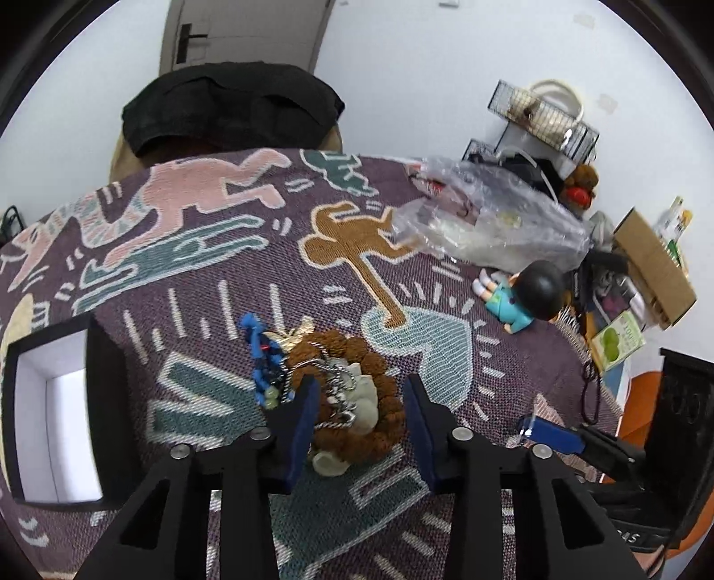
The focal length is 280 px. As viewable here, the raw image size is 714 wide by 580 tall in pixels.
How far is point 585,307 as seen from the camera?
30.5 cm

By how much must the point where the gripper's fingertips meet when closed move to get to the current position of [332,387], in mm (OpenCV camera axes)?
(-15, 10, 26)

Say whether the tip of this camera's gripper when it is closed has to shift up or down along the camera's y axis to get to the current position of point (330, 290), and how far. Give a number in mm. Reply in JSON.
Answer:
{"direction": "up", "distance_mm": 52}

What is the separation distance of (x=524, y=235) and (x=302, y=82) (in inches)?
20.99

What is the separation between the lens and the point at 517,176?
1.076 feet

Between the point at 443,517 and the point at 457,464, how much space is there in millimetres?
134

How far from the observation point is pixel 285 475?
6.5cm

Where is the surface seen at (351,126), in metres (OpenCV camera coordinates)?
(-0.036, -0.877, 1.103)

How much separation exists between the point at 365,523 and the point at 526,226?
0.377m

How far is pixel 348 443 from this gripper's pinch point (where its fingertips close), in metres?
0.039

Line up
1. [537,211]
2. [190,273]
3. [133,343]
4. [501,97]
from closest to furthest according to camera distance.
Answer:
[133,343]
[190,273]
[537,211]
[501,97]

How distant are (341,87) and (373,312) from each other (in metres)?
1.378

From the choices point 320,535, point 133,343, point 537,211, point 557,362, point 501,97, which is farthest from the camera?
point 501,97

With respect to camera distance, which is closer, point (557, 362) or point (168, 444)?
point (168, 444)

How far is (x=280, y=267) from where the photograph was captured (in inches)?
9.82

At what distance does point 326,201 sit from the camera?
339 millimetres

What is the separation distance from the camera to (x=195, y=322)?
7.54 inches

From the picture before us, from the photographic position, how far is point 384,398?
178mm

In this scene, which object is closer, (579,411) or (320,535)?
(320,535)

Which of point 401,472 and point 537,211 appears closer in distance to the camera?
point 401,472

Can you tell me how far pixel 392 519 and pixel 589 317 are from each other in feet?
1.553

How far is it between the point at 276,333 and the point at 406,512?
0.532ft

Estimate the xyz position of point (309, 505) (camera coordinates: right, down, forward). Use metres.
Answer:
(-0.031, 0.121, 0.137)

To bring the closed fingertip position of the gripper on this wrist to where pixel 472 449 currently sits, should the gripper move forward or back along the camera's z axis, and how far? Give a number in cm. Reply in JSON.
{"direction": "back", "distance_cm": 6.4}

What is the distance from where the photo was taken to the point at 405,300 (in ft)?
0.862

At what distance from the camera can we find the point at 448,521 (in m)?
0.145

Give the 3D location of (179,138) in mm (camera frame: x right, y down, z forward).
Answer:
(-338, -322, 358)
